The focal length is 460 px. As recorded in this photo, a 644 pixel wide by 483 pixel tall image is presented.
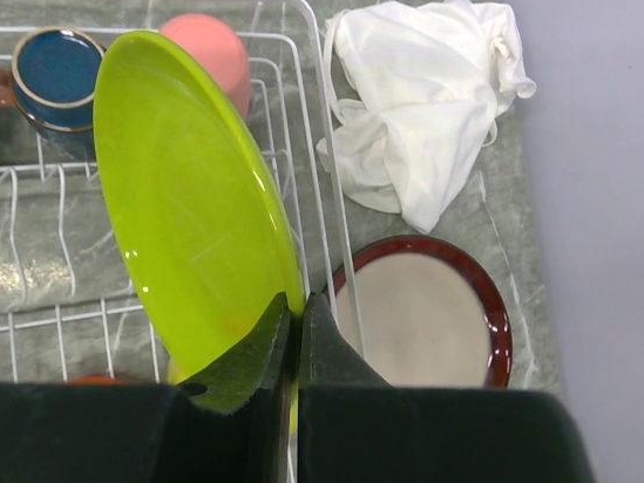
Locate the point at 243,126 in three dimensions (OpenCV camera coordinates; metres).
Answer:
(-0.022, -0.032, 0.128)

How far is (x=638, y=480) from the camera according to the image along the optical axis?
0.445 m

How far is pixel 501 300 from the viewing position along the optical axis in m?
0.437

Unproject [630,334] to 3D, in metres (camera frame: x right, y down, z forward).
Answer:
(0.292, 0.088, 0.435)

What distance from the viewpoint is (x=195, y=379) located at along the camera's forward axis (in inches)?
3.16

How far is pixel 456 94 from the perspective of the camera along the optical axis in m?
0.436

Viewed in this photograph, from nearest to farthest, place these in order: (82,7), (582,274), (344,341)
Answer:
(344,341) → (82,7) → (582,274)

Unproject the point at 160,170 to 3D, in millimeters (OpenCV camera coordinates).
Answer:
(-70, -31, 198)

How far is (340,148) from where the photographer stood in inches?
16.06

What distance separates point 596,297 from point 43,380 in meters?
0.500

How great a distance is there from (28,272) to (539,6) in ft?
1.788

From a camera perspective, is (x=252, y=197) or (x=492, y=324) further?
(x=492, y=324)

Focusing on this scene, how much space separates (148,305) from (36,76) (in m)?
0.148

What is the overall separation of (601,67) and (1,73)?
0.485 metres

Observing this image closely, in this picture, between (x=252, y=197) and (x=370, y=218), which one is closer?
(x=252, y=197)

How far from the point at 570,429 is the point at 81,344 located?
0.374 meters

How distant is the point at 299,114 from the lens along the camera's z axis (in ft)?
1.372

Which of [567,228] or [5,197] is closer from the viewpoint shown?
[5,197]

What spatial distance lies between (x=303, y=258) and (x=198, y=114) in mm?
248

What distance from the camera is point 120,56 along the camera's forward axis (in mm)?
166

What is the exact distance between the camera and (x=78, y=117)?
269 millimetres

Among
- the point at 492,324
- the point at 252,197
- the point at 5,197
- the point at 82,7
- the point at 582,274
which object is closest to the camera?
the point at 252,197

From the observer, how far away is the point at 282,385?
0.256ft
